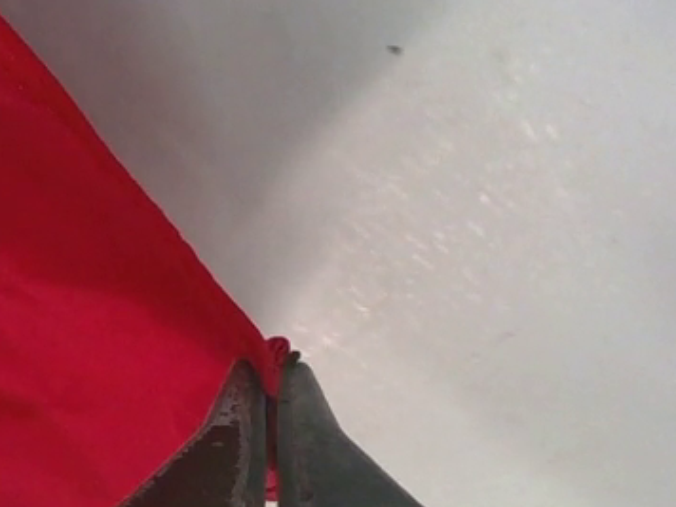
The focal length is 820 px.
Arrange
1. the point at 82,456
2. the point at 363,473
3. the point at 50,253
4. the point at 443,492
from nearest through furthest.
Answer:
the point at 363,473 → the point at 50,253 → the point at 82,456 → the point at 443,492

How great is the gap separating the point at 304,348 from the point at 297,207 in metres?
0.038

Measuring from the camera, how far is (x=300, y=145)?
0.540 ft

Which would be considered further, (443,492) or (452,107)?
(443,492)

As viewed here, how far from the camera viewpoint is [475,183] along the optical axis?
0.167 metres

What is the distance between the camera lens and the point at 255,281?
0.184 meters

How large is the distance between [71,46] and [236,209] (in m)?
0.046

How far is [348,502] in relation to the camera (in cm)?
8.6

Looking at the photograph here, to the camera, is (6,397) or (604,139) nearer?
(604,139)

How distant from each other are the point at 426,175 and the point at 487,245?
2.1 cm

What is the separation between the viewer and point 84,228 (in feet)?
0.551

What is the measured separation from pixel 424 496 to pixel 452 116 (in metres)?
0.109

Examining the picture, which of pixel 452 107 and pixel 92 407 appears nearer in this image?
pixel 452 107

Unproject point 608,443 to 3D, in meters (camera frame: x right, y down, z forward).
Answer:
(0.066, 0.047, 0.204)

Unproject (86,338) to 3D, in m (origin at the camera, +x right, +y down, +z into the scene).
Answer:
(-0.057, 0.019, 0.179)

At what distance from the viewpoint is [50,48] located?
0.157m

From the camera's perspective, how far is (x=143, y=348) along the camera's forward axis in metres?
0.178

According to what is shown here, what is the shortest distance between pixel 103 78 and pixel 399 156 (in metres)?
0.060

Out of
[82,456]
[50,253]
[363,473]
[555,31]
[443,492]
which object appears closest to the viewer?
[363,473]

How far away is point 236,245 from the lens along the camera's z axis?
0.179 metres

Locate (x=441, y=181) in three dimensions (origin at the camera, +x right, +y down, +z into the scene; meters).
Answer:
(0.020, -0.014, 0.167)

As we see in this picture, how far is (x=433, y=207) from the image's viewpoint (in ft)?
0.560

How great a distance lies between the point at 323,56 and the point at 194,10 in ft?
0.083
